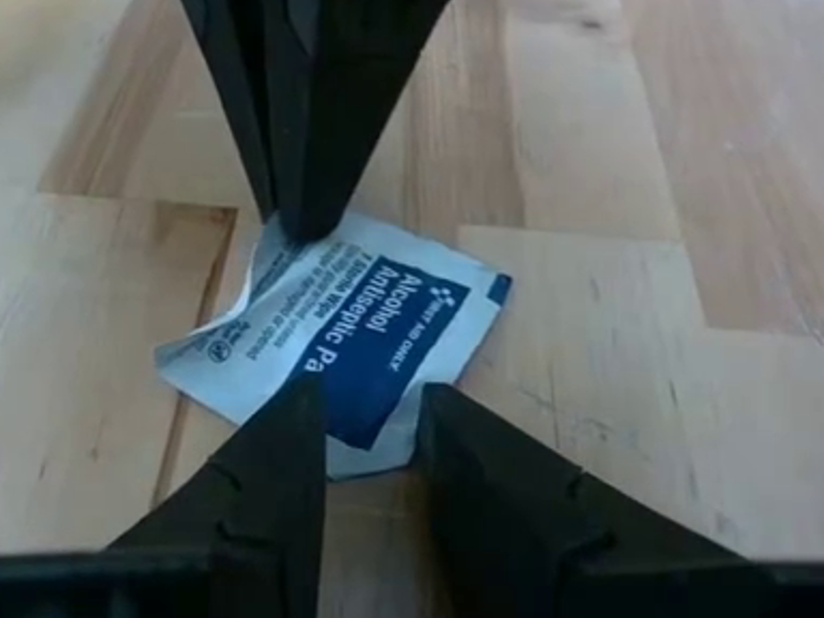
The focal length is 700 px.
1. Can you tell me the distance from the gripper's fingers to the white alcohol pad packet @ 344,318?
16 millimeters.
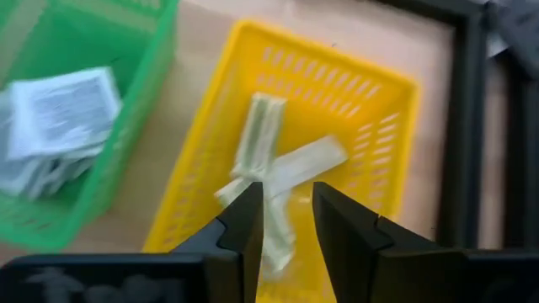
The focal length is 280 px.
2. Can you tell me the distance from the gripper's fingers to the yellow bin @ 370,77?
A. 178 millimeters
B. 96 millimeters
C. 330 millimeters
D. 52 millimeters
B
